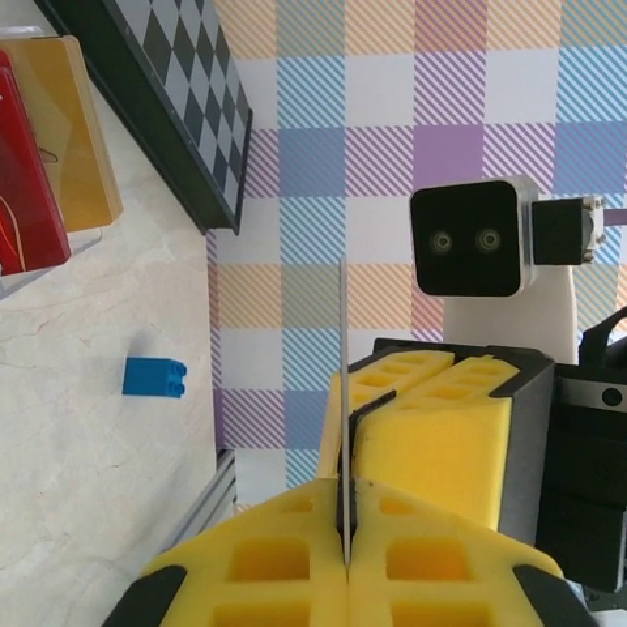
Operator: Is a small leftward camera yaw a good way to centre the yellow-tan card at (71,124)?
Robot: yes
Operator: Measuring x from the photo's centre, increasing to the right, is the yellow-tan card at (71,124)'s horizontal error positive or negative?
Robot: negative
